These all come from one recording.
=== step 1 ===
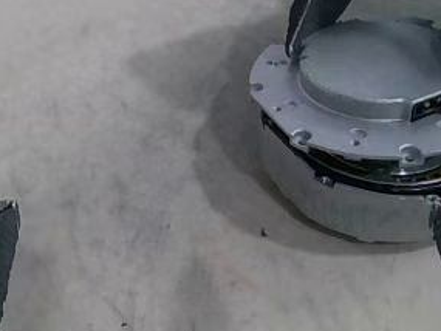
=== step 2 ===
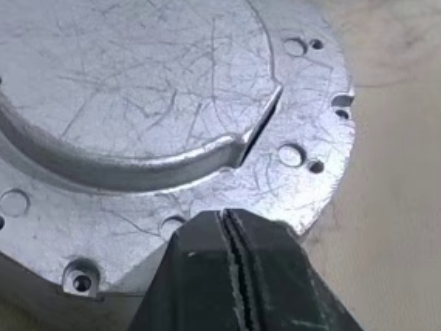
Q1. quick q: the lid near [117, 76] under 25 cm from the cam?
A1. Yes

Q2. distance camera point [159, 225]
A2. 10.2 cm

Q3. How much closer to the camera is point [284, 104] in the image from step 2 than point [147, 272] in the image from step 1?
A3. 8.7 cm

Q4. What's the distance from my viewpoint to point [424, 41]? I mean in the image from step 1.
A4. 22.3 cm

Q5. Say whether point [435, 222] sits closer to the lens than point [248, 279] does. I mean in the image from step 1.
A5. Yes

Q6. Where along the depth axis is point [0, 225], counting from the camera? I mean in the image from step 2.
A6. 10.0 cm

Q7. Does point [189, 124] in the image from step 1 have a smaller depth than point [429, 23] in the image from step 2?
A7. No

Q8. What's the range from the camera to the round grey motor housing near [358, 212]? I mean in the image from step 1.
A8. 20.3 cm

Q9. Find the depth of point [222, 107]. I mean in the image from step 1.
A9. 26.6 cm

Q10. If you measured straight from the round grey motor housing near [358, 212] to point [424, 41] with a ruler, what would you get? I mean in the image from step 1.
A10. 6.9 cm

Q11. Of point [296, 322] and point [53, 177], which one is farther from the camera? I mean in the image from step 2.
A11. Point [53, 177]

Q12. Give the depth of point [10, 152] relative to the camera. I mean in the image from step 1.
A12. 24.8 cm

